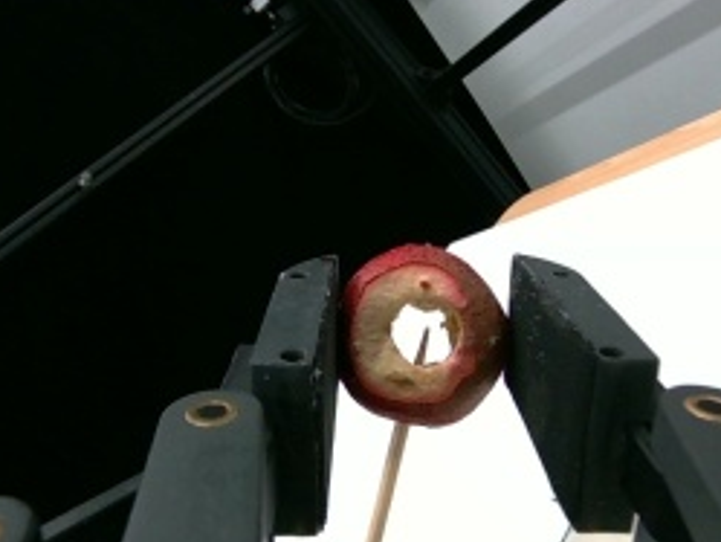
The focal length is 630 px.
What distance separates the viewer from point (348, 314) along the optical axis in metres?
0.097

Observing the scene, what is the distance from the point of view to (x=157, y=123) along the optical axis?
4.186 feet

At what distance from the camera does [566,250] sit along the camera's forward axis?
1.340ft

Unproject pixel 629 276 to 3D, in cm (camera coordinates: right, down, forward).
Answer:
(13.9, 0.3, 32.1)

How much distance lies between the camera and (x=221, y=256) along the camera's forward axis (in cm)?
132.5

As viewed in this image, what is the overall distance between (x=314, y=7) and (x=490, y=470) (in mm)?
1371

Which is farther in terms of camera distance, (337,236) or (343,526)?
(337,236)

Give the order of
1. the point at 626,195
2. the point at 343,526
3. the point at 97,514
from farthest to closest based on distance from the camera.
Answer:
the point at 626,195, the point at 343,526, the point at 97,514

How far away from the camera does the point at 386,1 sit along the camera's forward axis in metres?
1.515

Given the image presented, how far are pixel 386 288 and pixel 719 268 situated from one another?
23.2 cm

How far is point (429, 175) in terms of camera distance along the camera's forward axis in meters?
1.586

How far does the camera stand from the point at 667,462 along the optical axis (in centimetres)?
6.4

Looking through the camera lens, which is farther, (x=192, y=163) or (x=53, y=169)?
(x=192, y=163)

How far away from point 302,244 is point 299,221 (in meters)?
0.054

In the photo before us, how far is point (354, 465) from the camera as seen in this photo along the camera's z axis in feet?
1.255

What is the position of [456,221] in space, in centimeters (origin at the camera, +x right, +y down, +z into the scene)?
(24.7, -12.6, 161.9)

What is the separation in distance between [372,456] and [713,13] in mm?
1389
